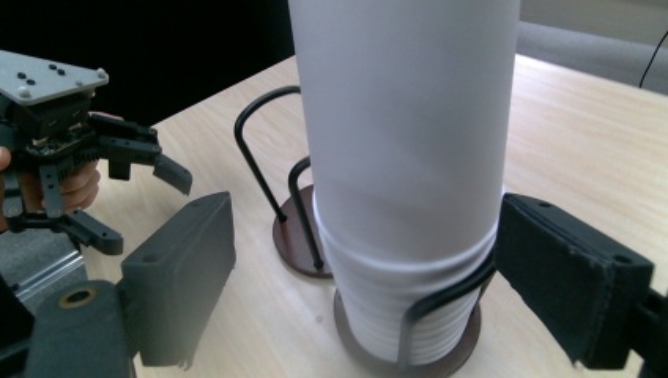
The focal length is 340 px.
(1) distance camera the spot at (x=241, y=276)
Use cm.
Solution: 30.9 centimeters
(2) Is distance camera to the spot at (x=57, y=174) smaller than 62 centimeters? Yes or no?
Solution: Yes
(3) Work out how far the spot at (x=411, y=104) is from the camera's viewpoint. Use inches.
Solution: 3.9 inches
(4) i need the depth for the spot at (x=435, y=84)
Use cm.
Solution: 9.6 centimeters
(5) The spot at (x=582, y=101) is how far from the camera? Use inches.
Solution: 15.9 inches
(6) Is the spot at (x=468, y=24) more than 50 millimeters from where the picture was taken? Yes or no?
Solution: Yes
